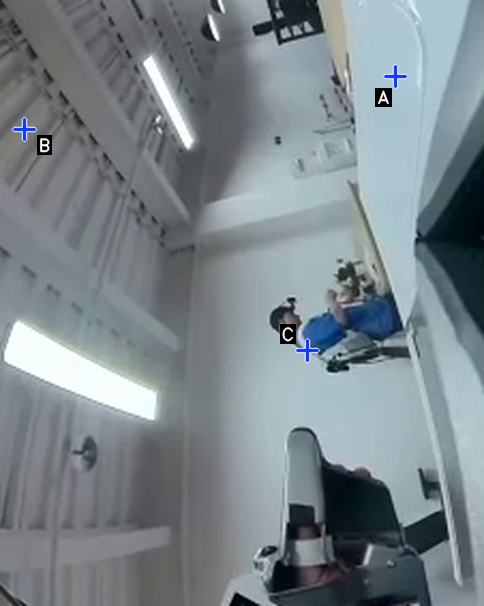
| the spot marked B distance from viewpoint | 6.3 ft |
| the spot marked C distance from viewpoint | 7.4 ft |
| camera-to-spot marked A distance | 0.8 ft |
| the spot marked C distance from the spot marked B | 8.6 ft |
